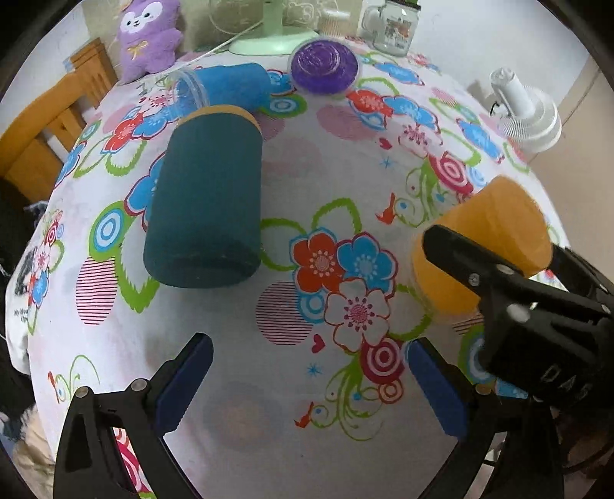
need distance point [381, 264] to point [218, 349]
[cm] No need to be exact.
Around 12 centimeters.
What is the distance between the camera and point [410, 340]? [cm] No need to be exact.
Around 14 centimeters.
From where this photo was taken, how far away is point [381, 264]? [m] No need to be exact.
Around 0.15 meters.
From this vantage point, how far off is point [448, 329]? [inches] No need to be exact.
Around 6 inches.
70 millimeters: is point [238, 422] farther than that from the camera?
Yes.
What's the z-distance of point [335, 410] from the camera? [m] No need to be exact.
Around 0.12 meters.
